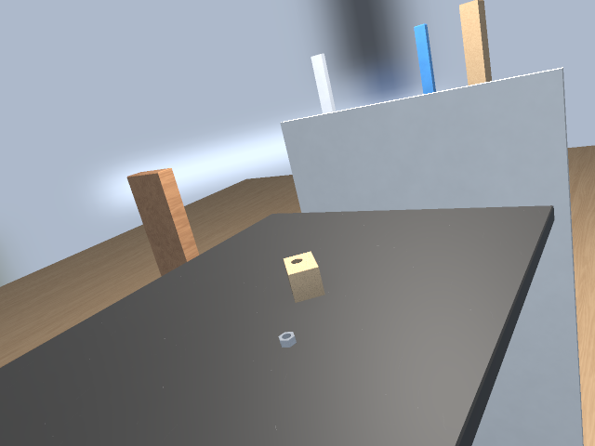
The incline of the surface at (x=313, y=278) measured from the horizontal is 90°.
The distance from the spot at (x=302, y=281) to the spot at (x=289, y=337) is 12 cm.
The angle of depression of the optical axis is 16°.
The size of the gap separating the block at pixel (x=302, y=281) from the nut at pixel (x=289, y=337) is 10 cm.
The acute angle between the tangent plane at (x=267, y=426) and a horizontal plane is 0°.
